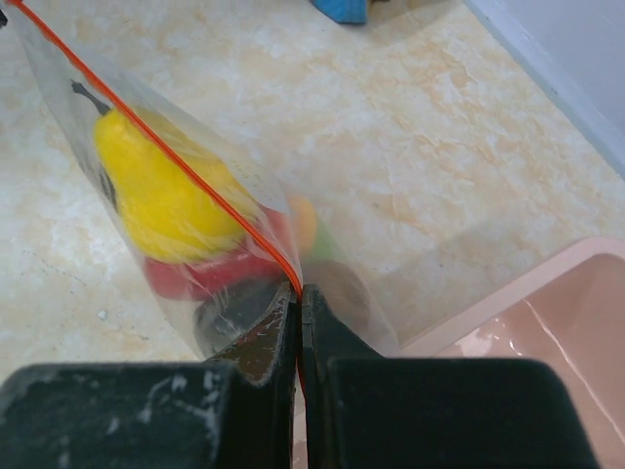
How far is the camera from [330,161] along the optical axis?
401mm

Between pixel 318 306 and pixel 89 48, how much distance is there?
45.8cm

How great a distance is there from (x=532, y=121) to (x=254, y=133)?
319mm

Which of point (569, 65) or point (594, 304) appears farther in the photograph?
point (569, 65)

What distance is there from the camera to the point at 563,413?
0.031m

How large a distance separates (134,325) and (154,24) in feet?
1.121

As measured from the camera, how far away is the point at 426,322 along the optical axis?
0.355 metres

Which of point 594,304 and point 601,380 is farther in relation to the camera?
point 601,380

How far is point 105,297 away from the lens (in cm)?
33.9

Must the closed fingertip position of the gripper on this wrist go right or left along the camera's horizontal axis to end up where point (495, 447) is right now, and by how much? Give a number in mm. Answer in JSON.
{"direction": "right", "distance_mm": 18}

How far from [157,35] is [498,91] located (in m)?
0.402

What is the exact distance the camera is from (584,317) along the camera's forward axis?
285mm

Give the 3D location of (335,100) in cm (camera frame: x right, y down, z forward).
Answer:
(2.6, -15.3, 42.6)

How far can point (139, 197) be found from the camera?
7.00 inches

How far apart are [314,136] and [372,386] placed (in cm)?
39.5

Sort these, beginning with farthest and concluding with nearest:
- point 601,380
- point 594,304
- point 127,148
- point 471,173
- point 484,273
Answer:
point 471,173 > point 484,273 > point 601,380 > point 594,304 > point 127,148

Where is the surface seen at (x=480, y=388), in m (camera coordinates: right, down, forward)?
(0.014, 0.013, 0.032)

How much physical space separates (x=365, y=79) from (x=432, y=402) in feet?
1.488

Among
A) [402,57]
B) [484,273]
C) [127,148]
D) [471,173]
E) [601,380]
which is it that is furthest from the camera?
[402,57]

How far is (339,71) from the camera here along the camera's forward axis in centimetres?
43.8

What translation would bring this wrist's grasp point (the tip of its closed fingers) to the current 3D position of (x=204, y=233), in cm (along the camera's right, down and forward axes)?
(-4.7, -2.2, 3.0)

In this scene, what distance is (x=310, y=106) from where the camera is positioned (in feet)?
1.377

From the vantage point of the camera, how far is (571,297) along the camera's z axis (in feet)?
0.941

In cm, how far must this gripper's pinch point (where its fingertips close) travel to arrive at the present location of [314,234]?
22.3

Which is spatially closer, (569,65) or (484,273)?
(484,273)

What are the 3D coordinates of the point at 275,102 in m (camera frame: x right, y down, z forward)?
(-0.040, -0.148, 0.418)

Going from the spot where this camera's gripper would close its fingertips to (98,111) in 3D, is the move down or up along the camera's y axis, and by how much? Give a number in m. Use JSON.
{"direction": "up", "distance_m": 0.077}
